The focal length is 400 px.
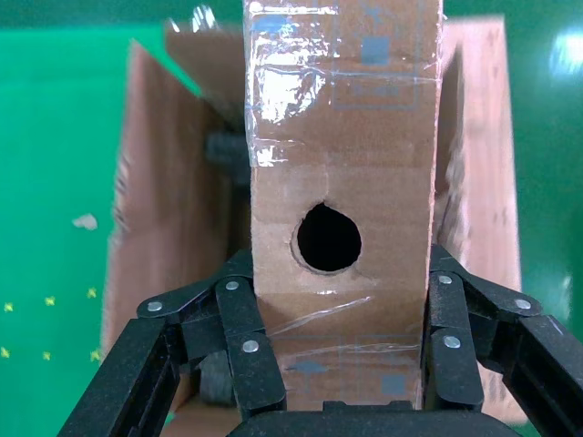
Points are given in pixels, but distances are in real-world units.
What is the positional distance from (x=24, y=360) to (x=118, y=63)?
428 millimetres

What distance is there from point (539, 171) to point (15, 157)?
27.39 inches

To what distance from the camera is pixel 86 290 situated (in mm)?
557

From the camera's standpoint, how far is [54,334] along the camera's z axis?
0.56m

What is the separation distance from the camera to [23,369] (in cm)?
56.9

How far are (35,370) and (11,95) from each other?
1.241 ft

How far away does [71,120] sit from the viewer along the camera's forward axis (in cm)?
55.8

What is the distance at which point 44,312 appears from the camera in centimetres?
56.5

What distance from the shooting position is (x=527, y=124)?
482 millimetres

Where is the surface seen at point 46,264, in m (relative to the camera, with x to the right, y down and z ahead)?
(-0.332, 0.063, 0.563)

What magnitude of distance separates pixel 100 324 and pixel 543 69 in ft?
2.19

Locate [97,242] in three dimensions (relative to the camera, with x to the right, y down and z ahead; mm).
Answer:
(-260, 33, 554)

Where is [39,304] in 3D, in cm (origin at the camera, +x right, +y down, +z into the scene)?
(-34.4, 11.8, 56.5)

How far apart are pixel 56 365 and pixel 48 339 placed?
3.8 centimetres

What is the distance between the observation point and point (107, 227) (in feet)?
1.81

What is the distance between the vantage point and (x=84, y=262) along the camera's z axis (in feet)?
1.83

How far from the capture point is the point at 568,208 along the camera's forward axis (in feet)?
1.56

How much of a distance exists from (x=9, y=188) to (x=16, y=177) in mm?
18
